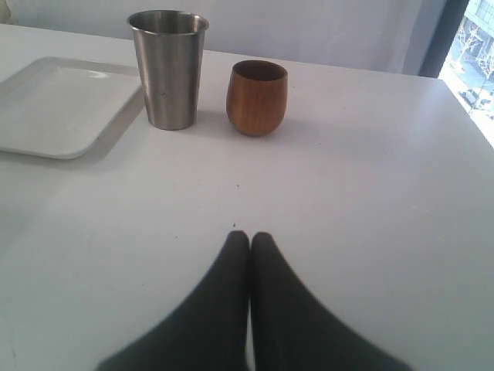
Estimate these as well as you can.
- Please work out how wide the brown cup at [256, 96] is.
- 7.5 centimeters
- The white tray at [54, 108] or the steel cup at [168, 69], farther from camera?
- the white tray
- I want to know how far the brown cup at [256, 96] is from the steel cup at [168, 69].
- 10.4 centimeters
